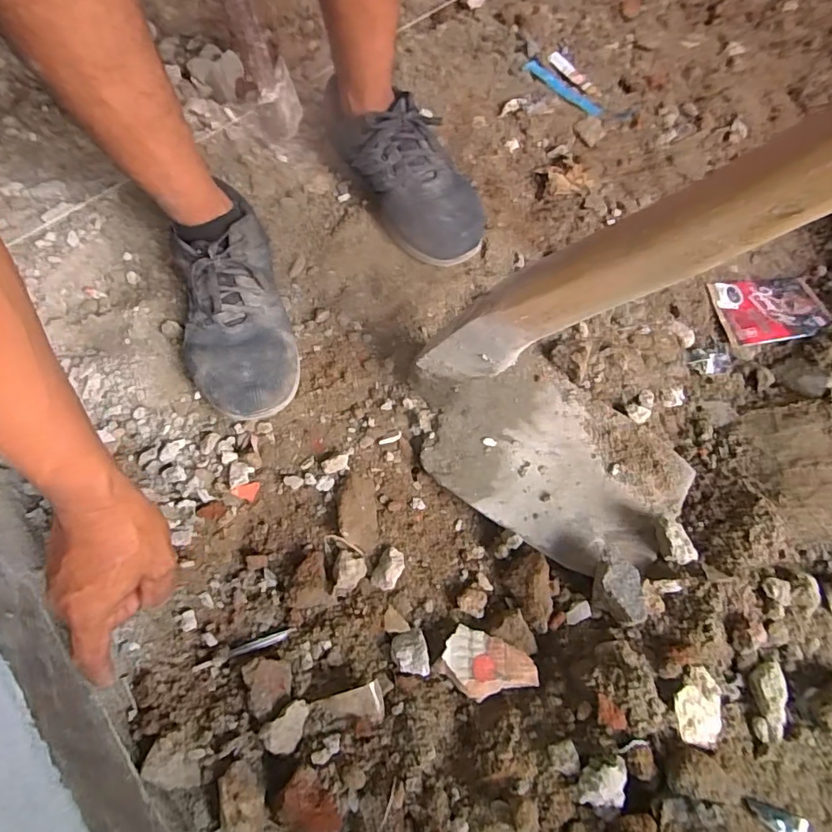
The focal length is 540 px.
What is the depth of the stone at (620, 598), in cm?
42.8
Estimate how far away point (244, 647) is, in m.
0.437
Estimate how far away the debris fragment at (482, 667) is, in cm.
41.7
